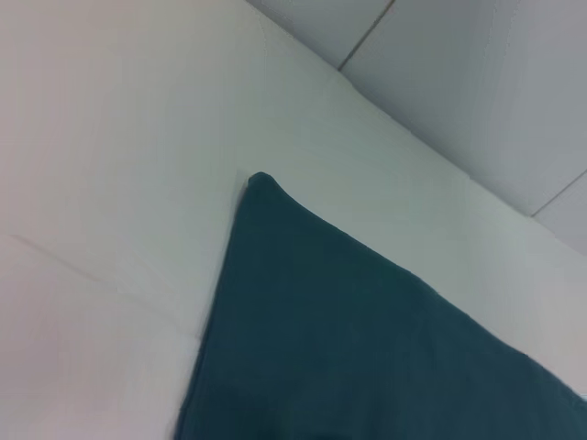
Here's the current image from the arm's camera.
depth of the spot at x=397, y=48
It's about 77.4 cm away.

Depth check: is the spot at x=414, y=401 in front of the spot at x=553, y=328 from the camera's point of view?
yes

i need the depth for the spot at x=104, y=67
I'd say 43.9 cm.

